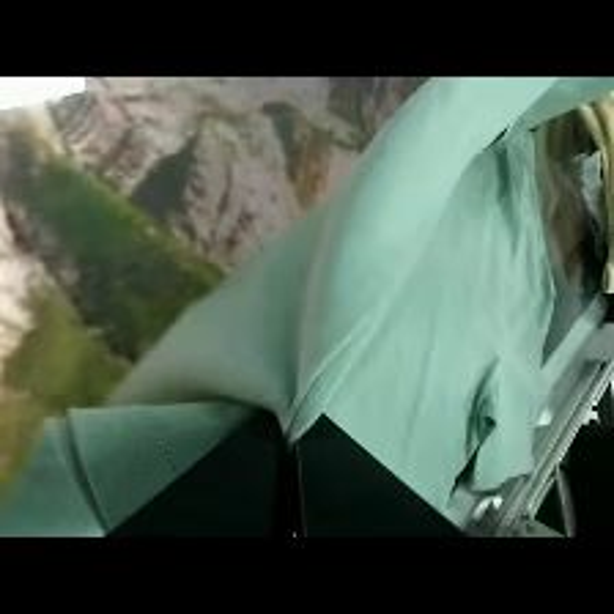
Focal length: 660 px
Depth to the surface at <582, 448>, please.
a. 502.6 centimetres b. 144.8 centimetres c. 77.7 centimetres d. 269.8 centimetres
c

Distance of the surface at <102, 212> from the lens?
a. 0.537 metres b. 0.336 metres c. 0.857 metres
b

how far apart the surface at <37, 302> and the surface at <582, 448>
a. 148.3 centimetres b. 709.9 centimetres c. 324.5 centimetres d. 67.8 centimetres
d

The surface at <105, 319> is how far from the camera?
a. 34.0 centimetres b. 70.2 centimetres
a

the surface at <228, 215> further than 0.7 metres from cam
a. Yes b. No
b

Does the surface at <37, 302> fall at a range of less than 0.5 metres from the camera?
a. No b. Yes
b

